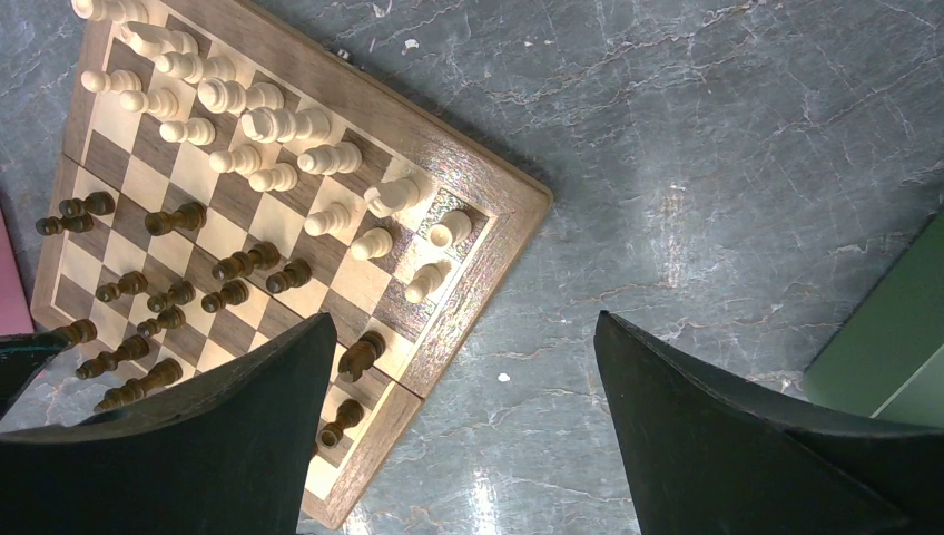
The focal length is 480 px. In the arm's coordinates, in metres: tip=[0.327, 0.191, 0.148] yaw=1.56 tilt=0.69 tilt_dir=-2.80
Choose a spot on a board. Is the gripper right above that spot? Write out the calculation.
Board: pixel (155, 173)
Going straight down, the gripper lands at: (522, 252)
Offset right in the picture ~ -0.230 m
Offset up in the picture ~ 0.041 m
Picture right, in the arm's axes = (cos(yaw), sin(yaw)) = (cos(1.56), sin(1.56)) = (0.011, 1.000)
Picture up, in the arm's axes = (-sin(yaw), cos(yaw)) = (-1.000, 0.011)
Move = offset right * picture right + offset up * picture up = -0.230 * (0.011, 1.000) + 0.041 * (-1.000, 0.011) = (-0.044, -0.230) m
Goal = tip + move = (0.327, 0.191) + (-0.044, -0.230) = (0.283, -0.039) m
Distance to move = sqrt((-0.044)**2 + (-0.230)**2) = 0.234 m
Lined up (within 0.02 m)? 0.234 >= 0.02, so no
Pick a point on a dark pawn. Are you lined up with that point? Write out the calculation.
Dark pawn: pixel (188, 220)
Going straight down, the gripper lands at: (522, 252)
Offset right in the picture ~ -0.200 m
Offset up in the picture ~ 0.013 m
Picture right, in the arm's axes = (cos(yaw), sin(yaw)) = (cos(1.56), sin(1.56)) = (0.011, 1.000)
Picture up, in the arm's axes = (-sin(yaw), cos(yaw)) = (-1.000, 0.011)
Move = offset right * picture right + offset up * picture up = -0.200 * (0.011, 1.000) + 0.013 * (-1.000, 0.011) = (-0.015, -0.200) m
Goal = tip + move = (0.327, 0.191) + (-0.015, -0.200) = (0.312, -0.009) m
Distance to move = sqrt((-0.015)**2 + (-0.200)**2) = 0.201 m
Lined up (within 0.02 m)? 0.201 >= 0.02, so no
